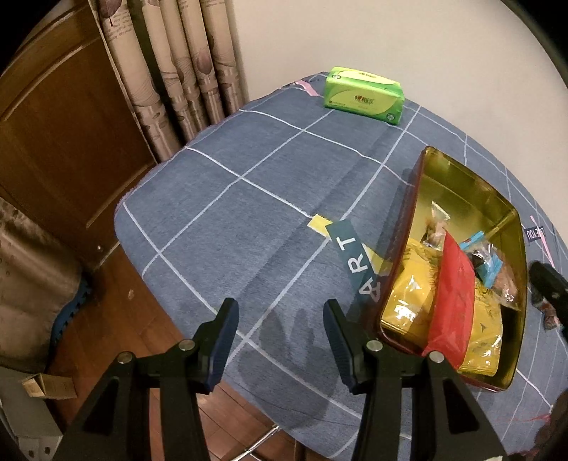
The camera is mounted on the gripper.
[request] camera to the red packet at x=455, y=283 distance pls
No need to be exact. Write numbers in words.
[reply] Twelve centimetres.
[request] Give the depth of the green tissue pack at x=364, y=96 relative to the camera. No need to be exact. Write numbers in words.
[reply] Twenty-eight centimetres.
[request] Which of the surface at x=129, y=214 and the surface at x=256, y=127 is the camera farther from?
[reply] The surface at x=256, y=127.
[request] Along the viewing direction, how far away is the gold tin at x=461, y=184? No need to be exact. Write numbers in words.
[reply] Twenty-one centimetres.
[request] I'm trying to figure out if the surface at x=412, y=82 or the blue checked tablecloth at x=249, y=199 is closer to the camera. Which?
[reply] The blue checked tablecloth at x=249, y=199.
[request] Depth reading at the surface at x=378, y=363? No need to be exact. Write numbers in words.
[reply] Six centimetres.
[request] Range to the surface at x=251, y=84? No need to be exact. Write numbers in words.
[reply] Sixty-five centimetres.
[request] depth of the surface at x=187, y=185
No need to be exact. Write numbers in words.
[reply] Twenty-five centimetres.
